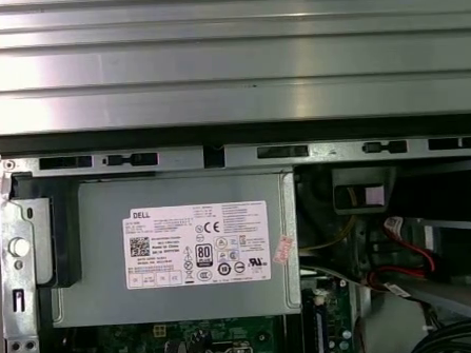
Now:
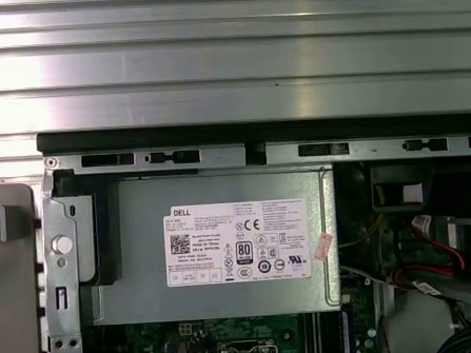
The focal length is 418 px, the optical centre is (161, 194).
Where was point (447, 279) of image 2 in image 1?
[420, 281]
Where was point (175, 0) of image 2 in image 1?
[152, 1]
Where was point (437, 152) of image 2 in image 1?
[397, 154]
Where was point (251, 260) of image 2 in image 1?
[211, 263]
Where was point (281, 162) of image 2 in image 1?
[240, 165]
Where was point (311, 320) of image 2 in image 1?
[283, 322]
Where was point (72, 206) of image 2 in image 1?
[29, 208]
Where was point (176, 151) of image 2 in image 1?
[134, 153]
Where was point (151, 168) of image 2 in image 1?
[108, 170]
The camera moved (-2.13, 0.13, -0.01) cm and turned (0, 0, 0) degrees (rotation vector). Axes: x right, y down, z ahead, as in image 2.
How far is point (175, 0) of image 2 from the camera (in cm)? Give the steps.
Match in image 1: (152, 1)
Lens distortion: small
Without the rotation = (152, 1) rotated by (0, 0, 0) degrees = (152, 1)
Disparity in x = 152 − 175 = -23 px
Pixels from centre = 152 − 161 = -9 px
Depth = (focal length × move right − pixels from centre × move ahead) / disparity = (418 × (-2.13) − (-9) × (-0.01)) / (-23) = (-890.34 − 0.09) / (-23) = -890.43 / (-23) = 38.7 cm
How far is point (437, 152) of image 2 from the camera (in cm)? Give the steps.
Match in image 1: (397, 154)
Lens distortion: small
Without the rotation = (397, 154) rotated by (0, 0, 0) degrees = (397, 154)
Disparity in x = 397 − 437 = -40 px
Pixels from centre = 397 − 161 = 236 px
Depth = (focal length × move right − pixels from centre × move ahead) / disparity = (418 × (-2.13) − 236 × (-0.01)) / (-40) = (-890.34 − (-2.36)) / (-40) = -887.98 / (-40) = 22.2 cm
